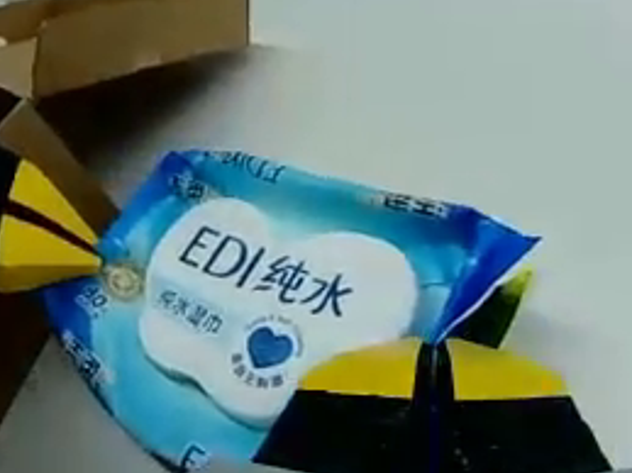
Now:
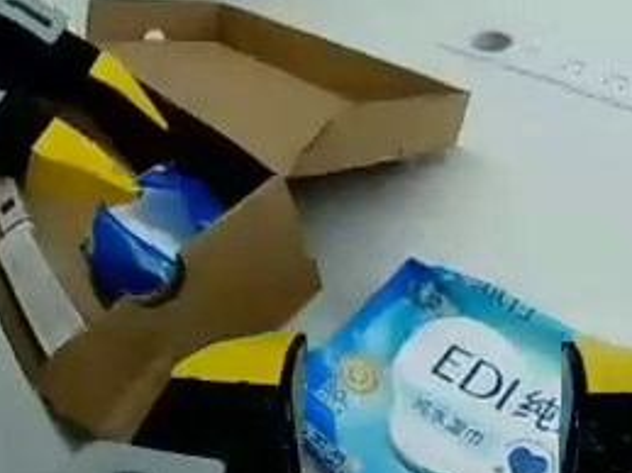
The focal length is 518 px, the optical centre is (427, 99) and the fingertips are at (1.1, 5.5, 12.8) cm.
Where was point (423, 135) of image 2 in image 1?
[194, 35]
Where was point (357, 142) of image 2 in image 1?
[103, 52]
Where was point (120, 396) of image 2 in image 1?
out of view
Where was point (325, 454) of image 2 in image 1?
[83, 364]
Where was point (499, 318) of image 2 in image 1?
[254, 189]
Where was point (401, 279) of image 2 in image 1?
[161, 175]
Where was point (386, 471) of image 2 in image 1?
[137, 377]
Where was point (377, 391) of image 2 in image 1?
[140, 296]
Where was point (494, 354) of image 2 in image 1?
[242, 227]
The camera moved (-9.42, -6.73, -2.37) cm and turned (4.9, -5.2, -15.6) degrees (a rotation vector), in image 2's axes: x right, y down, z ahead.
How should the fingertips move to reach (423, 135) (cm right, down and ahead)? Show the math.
Match in image 1: (194, 35)
Lens distortion: too large to triangulate
Depth by eye ≈ 31.2 cm
Right of the camera = (x − centre x) × depth / focal length = (423 − 427) × 31.2 / 518 = -0.2 cm
Down from the camera = (y − centre y) × depth / focal length = (135 − 99) × 31.2 / 518 = 2.2 cm
From the fingertips = (right, down, depth) − fingertips = (-0.2, 2.2, 31.2) − (1.1, 5.5, 12.8) = (-1.3, -3.3, 18.4) cm
Is that point where the fingertips would close? no
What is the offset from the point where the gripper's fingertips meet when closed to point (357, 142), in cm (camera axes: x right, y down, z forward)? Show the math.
Match in image 1: (103, 52)
Lens distortion: too large to triangulate
Depth by eye ≈ 25.9 cm
Right of the camera = (x − centre x) × depth / focal length = (357 − 427) × 25.9 / 518 = -3.5 cm
Down from the camera = (y − centre y) × depth / focal length = (142 − 99) × 25.9 / 518 = 2.1 cm
From the fingertips = (right, down, depth) − fingertips = (-3.5, 2.1, 25.9) − (1.1, 5.5, 12.8) = (-4.6, -3.4, 13.1) cm
Is that point where the fingertips would close? no
